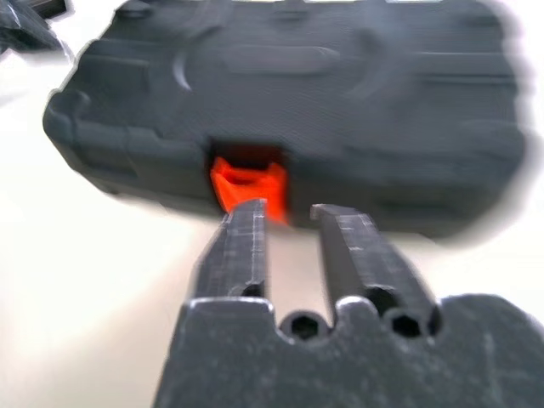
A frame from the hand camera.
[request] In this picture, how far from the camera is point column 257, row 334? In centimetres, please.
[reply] 5.4
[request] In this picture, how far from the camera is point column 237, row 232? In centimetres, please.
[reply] 7.8
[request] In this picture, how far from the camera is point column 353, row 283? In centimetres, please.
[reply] 6.9
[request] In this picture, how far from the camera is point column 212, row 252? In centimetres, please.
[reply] 7.2
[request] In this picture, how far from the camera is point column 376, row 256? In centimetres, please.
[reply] 7.1
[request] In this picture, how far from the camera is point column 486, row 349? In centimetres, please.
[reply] 4.9
